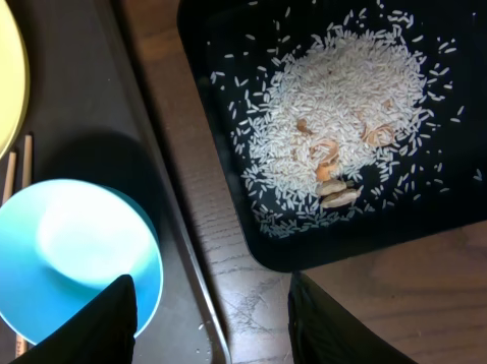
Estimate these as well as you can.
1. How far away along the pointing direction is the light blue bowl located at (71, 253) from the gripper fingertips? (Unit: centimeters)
13.9 centimeters
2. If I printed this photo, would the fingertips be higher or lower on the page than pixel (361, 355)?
higher
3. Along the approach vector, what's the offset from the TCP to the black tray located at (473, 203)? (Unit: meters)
0.135 meters
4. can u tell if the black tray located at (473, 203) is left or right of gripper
right
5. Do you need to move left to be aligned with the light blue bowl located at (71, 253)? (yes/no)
yes
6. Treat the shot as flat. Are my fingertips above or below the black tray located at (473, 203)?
below
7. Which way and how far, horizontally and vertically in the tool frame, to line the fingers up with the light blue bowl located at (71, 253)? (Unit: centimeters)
left: 10.6 centimeters, then down: 8.8 centimeters
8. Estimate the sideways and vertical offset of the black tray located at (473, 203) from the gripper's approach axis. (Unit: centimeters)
right: 19.0 centimeters, then down: 4.0 centimeters
